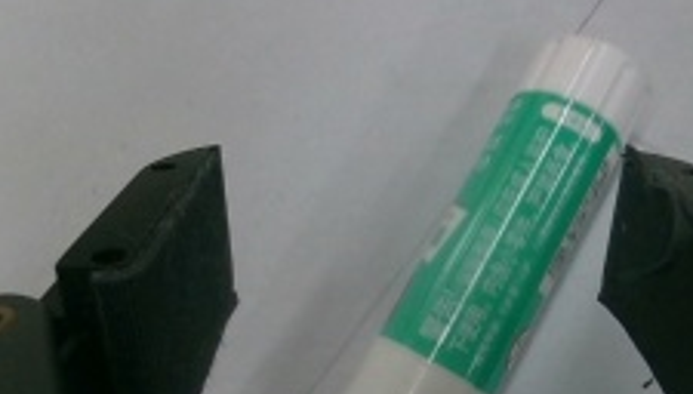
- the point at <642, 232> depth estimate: 9.9 centimetres
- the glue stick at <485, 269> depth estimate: 12.0 centimetres
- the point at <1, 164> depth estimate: 16.0 centimetres
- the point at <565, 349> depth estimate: 13.7 centimetres
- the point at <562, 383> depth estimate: 13.5 centimetres
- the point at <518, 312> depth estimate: 12.0 centimetres
